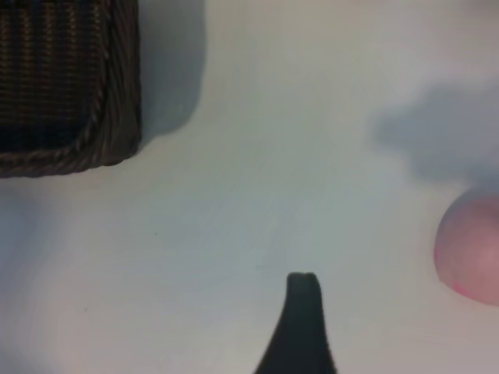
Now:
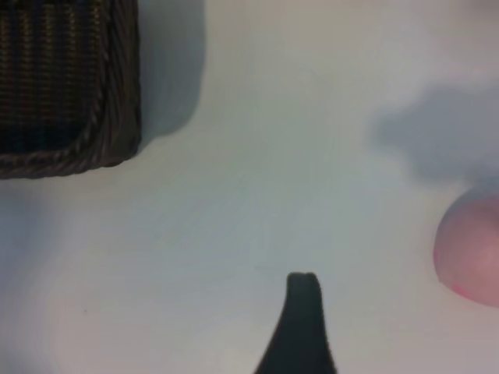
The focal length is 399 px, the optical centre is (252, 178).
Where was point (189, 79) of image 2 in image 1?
[190, 79]
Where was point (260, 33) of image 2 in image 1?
[261, 33]
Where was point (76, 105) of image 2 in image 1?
[75, 104]
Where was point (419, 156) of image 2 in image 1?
[419, 156]
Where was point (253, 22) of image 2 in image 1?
[254, 22]
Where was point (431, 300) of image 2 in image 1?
[431, 300]
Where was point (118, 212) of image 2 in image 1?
[117, 211]
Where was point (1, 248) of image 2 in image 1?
[0, 247]
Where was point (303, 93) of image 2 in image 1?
[304, 93]
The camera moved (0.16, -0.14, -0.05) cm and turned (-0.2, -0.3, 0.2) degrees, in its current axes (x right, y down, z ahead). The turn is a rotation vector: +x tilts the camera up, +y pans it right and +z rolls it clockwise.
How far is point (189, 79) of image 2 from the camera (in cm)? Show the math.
Match in image 1: (190, 79)
Lens distortion: small
Corrected for the turn = (190, 79) rotated by (0.2, 0.3, -0.2) degrees = (192, 78)
Parallax in x = 192 - 189 = 3 px, too small to triangulate
Depth by eye ≈ 33.4 cm
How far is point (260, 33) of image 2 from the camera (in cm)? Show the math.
Match in image 1: (261, 33)
Lens distortion: small
Corrected for the turn = (261, 33) rotated by (0.2, 0.3, -0.2) degrees = (263, 31)
Parallax in x = 263 - 260 = 3 px, too small to triangulate
Depth by eye ≈ 32.7 cm
